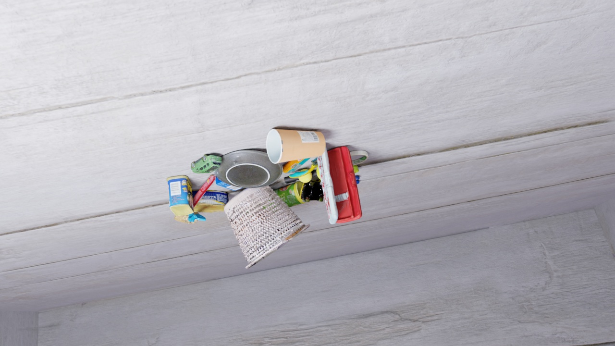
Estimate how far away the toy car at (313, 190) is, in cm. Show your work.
Endpoints: (300, 195), (323, 195)
Real span ≈ 7.2 cm
Span in pixels = 323 − 300 = 23 px
Focal length ≈ 440 px
Distance = focal length × real span / span in pixels = 440 × 7.2 / 23 = 137.7 cm
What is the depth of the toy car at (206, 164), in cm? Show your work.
Endpoints: (190, 164), (221, 163)
Real span ≈ 7.6 cm
Span in pixels = √((221 − 190)² + (164 − 163)²) = 31 px
Distance = focal length × real span / span in pixels = 440 × 7.6 / 31 = 107.9 cm
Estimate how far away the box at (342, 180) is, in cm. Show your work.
Endpoints: (332, 148), (347, 222)
Real span ≈ 19.0 cm
Span in pixels = √((347 − 332)² + (222 − 148)²) = 76 px
Distance = focal length × real span / span in pixels = 440 × 19.0 / 76 = 110.0 cm
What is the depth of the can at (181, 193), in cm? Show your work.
Endpoints: (178, 175), (182, 216)
Real span ≈ 11.1 cm
Span in pixels = √((182 − 178)² + (216 − 175)²) = 41 px
Distance = focal length × real span / span in pixels = 440 × 11.1 / 41 = 119.1 cm
